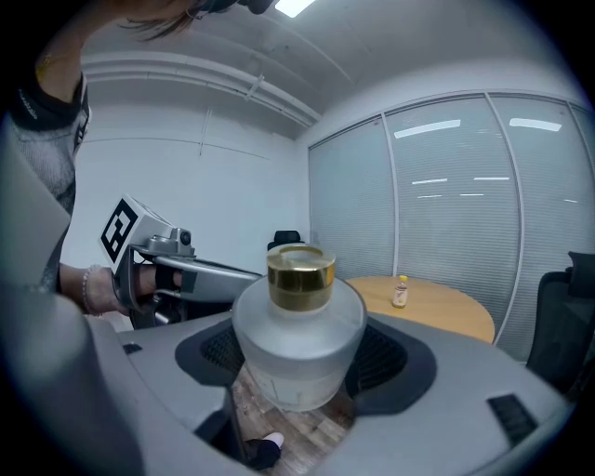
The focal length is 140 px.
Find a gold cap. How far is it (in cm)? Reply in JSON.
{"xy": [300, 270], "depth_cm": 5.1}
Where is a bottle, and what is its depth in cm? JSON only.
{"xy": [400, 301], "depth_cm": 59.9}
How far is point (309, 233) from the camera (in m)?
1.92
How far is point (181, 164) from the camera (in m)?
1.10
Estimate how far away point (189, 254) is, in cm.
14.6
